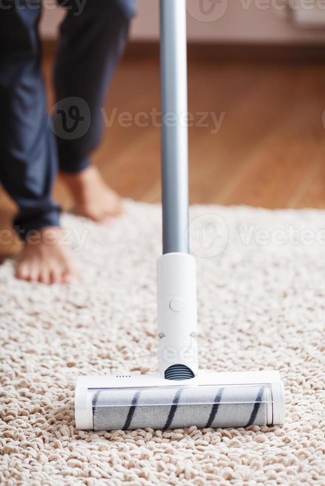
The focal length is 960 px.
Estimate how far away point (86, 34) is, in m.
1.588
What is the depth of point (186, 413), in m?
1.135
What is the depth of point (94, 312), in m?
1.416
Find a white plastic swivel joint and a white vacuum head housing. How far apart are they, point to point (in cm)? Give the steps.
White plastic swivel joint: pixel (177, 313), depth ≈ 115.1 cm
White vacuum head housing: pixel (179, 400), depth ≈ 112.8 cm
Gap in the image plane ≈ 10.2 cm
Depth gap = 115.1 − 112.8 = 2.3 cm
Total distance = √(gap in the image plane² + depth gap²) = √(10.2² + 2.3²) = 10.5 cm
